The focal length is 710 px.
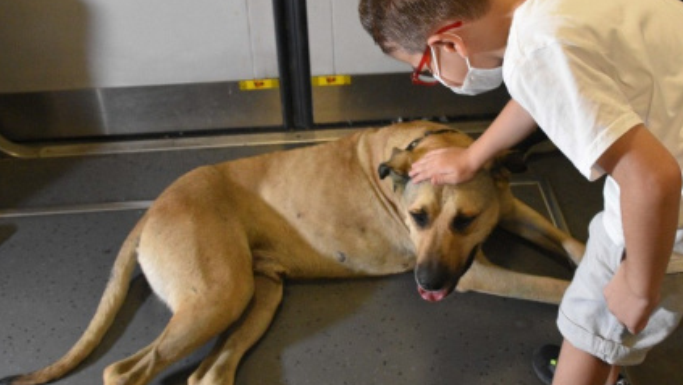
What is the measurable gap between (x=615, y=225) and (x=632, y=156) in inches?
14.9

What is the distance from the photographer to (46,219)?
3.25 metres

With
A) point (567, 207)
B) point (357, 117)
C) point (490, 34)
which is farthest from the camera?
point (357, 117)

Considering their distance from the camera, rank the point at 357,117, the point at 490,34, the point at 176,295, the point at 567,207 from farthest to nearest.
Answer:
the point at 357,117
the point at 567,207
the point at 176,295
the point at 490,34

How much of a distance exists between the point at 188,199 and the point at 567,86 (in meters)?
1.64

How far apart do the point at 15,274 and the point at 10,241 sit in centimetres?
23

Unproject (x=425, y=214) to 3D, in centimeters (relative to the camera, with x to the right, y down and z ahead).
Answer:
(28, 7, 236)

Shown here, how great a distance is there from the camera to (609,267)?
5.37 ft

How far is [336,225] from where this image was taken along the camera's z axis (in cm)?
266

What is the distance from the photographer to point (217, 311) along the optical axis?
7.84 ft

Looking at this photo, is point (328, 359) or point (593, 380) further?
point (328, 359)

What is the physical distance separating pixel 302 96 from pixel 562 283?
1712 mm

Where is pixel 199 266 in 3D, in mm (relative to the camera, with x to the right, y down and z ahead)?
(-471, 247, 2434)

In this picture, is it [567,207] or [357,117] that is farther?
[357,117]

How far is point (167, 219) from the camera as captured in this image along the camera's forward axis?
8.30 ft

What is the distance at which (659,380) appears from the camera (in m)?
2.32

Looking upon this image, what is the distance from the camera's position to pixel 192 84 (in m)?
3.62

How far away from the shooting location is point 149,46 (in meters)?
3.48

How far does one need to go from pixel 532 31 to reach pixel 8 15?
9.29 ft

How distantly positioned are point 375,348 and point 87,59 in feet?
6.65

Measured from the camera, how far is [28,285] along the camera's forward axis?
2887 mm

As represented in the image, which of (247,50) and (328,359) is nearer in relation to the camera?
(328,359)

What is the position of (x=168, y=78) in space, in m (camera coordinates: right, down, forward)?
(-0.83, -0.55, 3.59)
